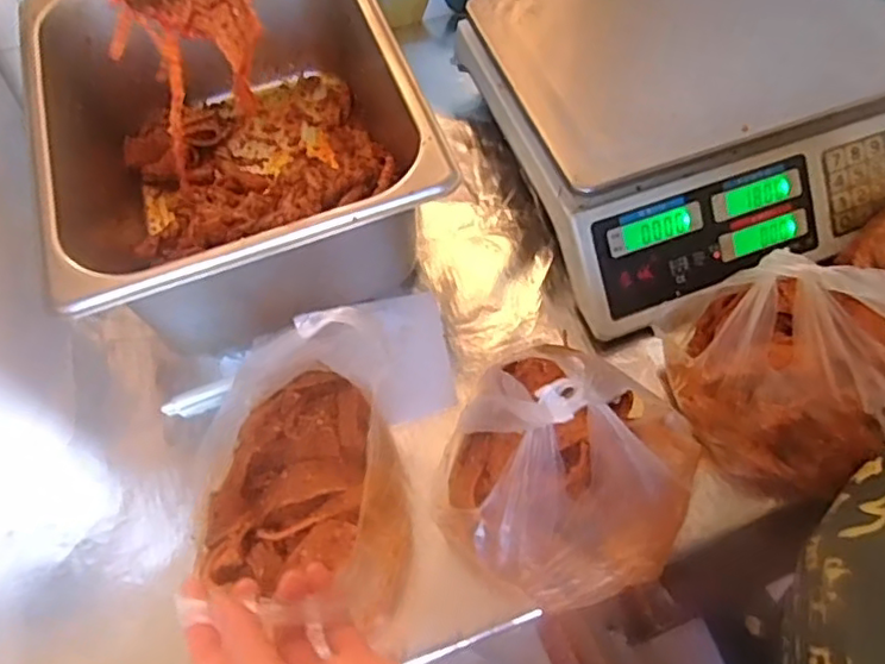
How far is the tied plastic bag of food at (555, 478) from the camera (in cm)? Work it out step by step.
Edges: (550, 344), (550, 612)
Physical size ≈ 16.0 cm
Apparent size = 612 - 344 = 268 px
Focal length ≈ 710 px
Distance = focal length · physical size / apparent size = 710 · 16.0 / 268 = 42.4 cm
